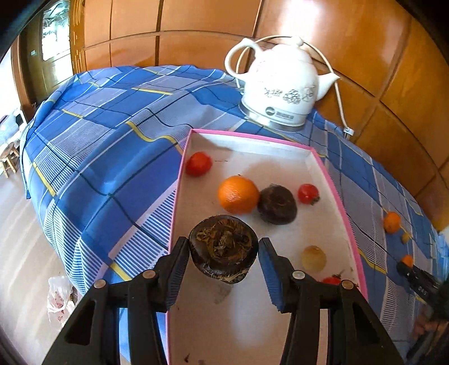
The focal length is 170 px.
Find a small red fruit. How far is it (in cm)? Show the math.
Position in the image: (197, 164)
Opposite edges: (191, 175), (206, 153)
Apparent size = sqrt((206 - 191)^2 + (175 - 153)^2) = 27 px
Actual size ≈ 3.1 cm
Distance = focal length * actual size / apparent size = 170 * 3.1 / 27 = 19.5 cm
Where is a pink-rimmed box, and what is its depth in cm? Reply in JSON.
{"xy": [322, 225], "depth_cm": 18.6}
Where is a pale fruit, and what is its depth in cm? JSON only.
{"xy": [313, 258], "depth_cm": 13.8}
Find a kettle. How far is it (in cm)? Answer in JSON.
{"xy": [283, 87], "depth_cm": 24.2}
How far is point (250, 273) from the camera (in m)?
0.144
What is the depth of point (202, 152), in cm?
19.5
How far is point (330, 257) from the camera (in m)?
0.162
